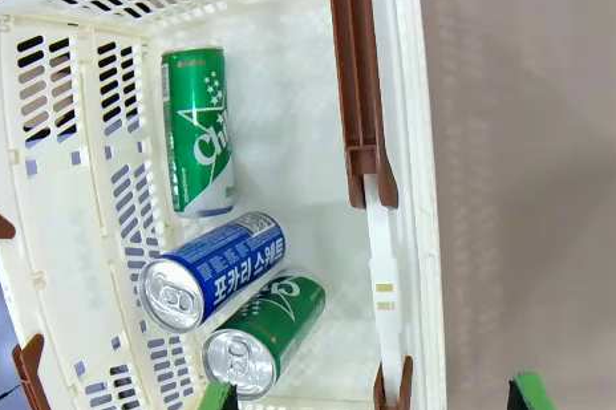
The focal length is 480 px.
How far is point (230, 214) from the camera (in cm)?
40.7
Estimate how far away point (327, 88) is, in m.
0.357
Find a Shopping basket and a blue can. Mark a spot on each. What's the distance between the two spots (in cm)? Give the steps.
Shopping basket: pixel (349, 63), depth ≈ 15.4 cm
Blue can: pixel (213, 270), depth ≈ 29.6 cm
Offset across the image ≈ 12.0 cm
Depth offset = 29.6 − 15.4 = 14.2 cm
Total distance = √(offset across the image² + depth offset²) = √(12.0² + 14.2²) = 18.6 cm
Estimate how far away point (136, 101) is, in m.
0.368
